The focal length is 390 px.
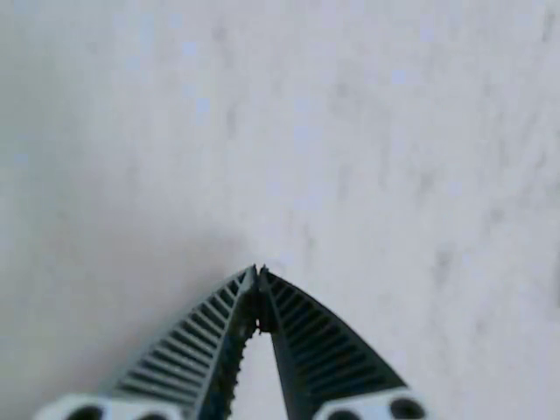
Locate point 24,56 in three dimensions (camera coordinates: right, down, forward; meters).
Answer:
(-0.101, -0.061, 0.155)

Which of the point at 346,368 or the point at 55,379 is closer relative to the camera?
the point at 346,368

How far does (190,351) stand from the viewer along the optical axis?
0.296 feet

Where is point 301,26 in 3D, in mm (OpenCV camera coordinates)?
(9, -77, 165)

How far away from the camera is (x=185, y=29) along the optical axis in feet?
0.53

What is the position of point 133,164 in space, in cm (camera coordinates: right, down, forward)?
(-5.7, -1.8, 15.4)

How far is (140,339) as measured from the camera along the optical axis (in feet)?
0.48

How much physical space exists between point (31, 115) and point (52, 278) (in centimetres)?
6.3

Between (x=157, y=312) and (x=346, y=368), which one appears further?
(x=157, y=312)

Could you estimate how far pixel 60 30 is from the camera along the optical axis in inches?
6.20

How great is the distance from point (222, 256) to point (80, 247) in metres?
0.05

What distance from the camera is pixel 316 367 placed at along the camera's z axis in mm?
88

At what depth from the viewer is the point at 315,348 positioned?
0.09 m

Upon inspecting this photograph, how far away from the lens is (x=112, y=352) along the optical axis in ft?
0.47

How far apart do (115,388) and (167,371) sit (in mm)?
10

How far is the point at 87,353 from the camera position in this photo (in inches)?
5.68

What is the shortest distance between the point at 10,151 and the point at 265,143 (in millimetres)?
97

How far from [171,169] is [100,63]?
5.1 centimetres

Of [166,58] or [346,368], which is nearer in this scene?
[346,368]

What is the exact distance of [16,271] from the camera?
0.476ft

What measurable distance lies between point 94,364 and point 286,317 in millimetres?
85
